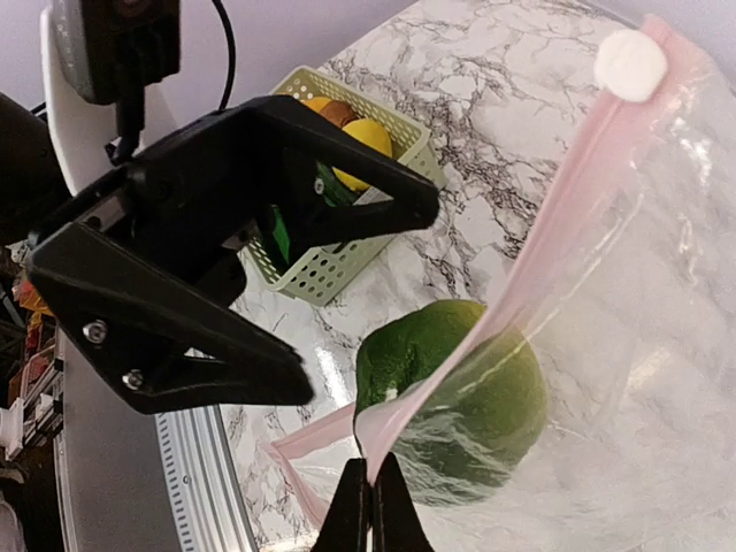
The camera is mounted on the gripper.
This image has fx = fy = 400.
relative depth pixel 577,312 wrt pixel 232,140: 6.2 inches
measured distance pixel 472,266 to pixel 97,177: 12.4 inches
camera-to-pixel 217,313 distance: 3.2 inches
